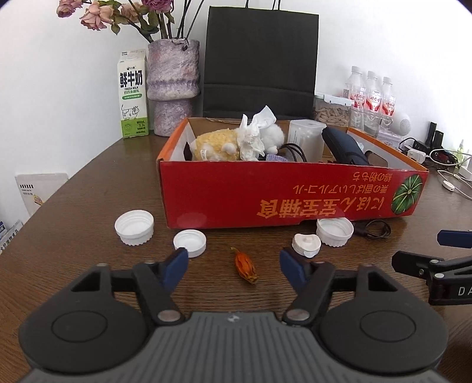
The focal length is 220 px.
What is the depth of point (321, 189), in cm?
19.8
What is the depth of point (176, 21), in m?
0.399
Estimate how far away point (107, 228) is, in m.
0.215
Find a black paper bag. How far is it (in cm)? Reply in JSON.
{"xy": [261, 59], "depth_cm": 41.8}
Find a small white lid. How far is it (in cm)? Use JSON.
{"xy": [306, 244], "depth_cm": 19.4}
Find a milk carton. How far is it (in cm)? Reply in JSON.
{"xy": [133, 94], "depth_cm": 46.3}
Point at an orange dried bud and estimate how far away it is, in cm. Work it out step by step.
Position in the image: (245, 264)
Edge pixels: (236, 268), (252, 260)
Span in the image = sqrt((252 - 236)^2 + (268 - 260)^2) = 18 px
Real span ≈ 1.5 cm
Depth = focal length * real span / span in the image = 220 * 1.5 / 18 = 18.3 cm
